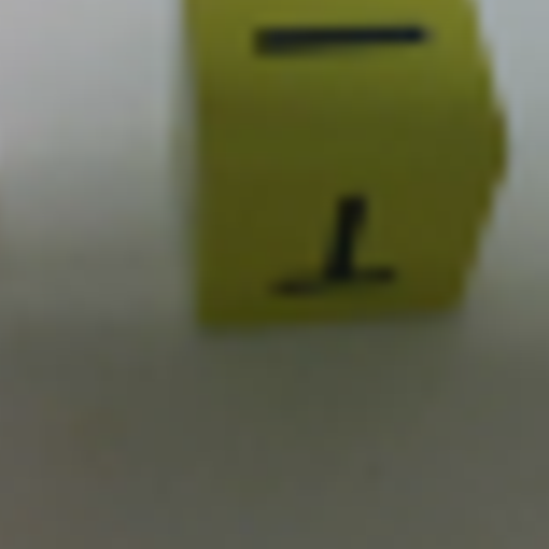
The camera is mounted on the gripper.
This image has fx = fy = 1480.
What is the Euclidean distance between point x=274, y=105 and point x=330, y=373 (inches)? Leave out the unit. 1.6
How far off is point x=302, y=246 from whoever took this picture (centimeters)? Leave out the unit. 17.4
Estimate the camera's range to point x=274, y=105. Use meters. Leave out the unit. 0.163
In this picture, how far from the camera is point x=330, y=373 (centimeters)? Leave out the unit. 18.6
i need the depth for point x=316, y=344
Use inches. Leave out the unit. 7.4
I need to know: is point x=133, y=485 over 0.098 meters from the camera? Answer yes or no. Yes
